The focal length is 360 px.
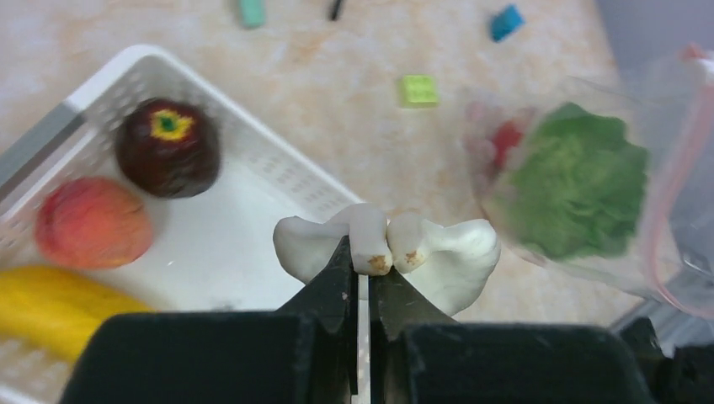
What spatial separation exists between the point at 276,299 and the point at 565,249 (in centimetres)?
25.1

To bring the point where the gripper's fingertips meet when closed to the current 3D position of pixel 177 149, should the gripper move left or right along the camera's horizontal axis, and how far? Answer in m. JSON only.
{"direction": "left", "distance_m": 0.121}

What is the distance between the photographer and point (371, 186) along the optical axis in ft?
1.273

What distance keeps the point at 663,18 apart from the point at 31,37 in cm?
82.6

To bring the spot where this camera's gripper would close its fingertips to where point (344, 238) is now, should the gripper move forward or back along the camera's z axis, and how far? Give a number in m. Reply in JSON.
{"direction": "back", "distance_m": 0.020}

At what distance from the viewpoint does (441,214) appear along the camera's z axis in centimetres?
42.0

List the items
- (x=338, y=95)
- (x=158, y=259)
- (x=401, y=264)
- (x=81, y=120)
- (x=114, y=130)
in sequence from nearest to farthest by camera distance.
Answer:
(x=401, y=264) < (x=81, y=120) < (x=114, y=130) < (x=158, y=259) < (x=338, y=95)

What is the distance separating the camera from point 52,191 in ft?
0.756

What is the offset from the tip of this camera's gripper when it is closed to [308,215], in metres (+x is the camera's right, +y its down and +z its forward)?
(-0.052, -0.007, 0.199)

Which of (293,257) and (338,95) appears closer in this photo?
(293,257)

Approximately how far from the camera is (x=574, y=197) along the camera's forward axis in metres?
0.282

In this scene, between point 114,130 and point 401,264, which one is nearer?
point 401,264

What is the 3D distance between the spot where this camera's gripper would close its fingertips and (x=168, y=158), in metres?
0.159

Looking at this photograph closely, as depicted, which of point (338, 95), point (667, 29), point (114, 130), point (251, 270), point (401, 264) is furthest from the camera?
point (667, 29)

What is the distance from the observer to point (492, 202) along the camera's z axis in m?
0.404

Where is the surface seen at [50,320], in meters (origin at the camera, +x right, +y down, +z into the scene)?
(-0.197, 0.075, 0.227)

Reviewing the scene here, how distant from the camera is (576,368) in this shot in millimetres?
30

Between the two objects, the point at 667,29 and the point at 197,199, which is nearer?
the point at 197,199

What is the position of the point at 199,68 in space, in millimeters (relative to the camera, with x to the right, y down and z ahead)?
(-150, -123, 332)

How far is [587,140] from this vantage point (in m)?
0.278

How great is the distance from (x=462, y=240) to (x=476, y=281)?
0.096ft

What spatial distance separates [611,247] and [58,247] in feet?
1.190

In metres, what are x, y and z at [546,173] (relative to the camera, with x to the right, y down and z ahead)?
(0.159, -0.025, 0.315)

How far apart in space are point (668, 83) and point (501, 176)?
0.187 metres

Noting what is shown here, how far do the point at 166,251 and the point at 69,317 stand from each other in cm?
7.9

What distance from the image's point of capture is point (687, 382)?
39.1 cm

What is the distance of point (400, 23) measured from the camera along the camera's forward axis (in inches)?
17.09
